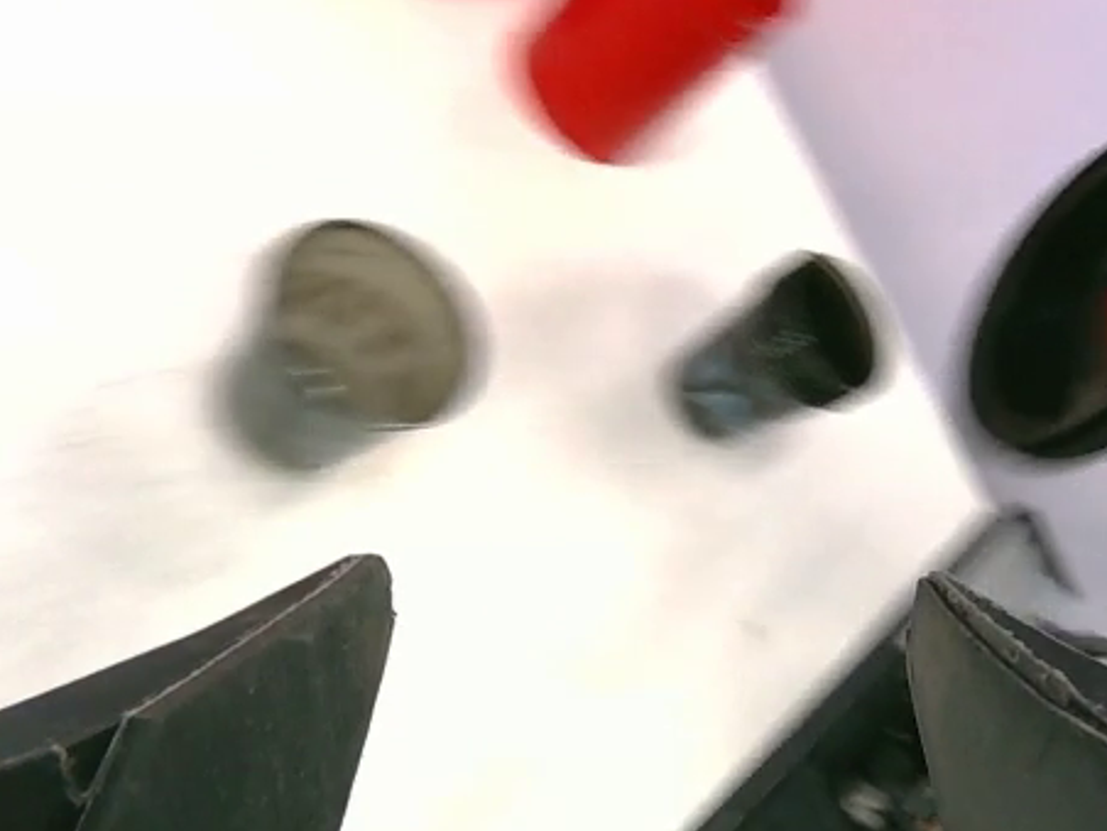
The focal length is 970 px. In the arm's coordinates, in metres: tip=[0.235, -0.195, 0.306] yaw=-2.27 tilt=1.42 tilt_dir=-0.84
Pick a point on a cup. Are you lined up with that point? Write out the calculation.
Cup: at (799, 351)
Going straight down, the gripper lands at: (144, 799)
Error right in the picture ≈ 0.242 m
Error up in the picture ≈ 0.247 m
Picture right, in the arm's axes = (cos(yaw), sin(yaw)) = (cos(-2.27), sin(-2.27)) = (-0.644, -0.765)
Picture up, in the arm's axes = (-sin(yaw), cos(yaw)) = (0.765, -0.644)
Move = error right × picture right + error up × picture up = 0.242 × (-0.644, -0.765) + 0.247 × (0.765, -0.644) = (0.033, -0.344) m
Goal = tip + move = (0.235, -0.195) + (0.033, -0.344) = (0.268, -0.539) m
Distance to move = √(0.033² + (-0.344)²) = 0.346 m
Lined up (within 0.02 m)? 0.346 ≥ 0.02, so no
